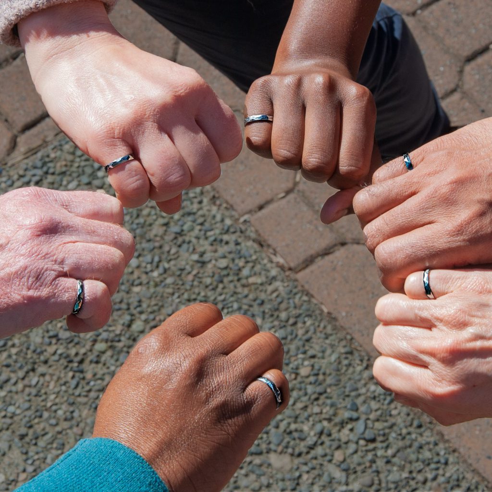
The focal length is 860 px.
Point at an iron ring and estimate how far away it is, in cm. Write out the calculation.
Pixel: (79, 298)
Edges: (76, 313), (81, 280)
Size in pixels = √((81 - 76)² + (313 - 280)²) = 33 px
Physical size ≈ 1.8 cm
Distance from the camera = focal length · physical size / size in pixels = 860 · 1.8 / 33 = 46.9 cm
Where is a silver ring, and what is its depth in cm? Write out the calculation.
Pixel: (272, 388)
Edges: (262, 375), (281, 404)
Size in pixels = √((281 - 262)² + (404 - 375)²) = 35 px
Physical size ≈ 2.0 cm
Distance from the camera = focal length · physical size / size in pixels = 860 · 2.0 / 35 = 49.1 cm
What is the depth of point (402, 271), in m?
0.494
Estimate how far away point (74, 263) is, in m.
0.468
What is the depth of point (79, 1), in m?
0.508
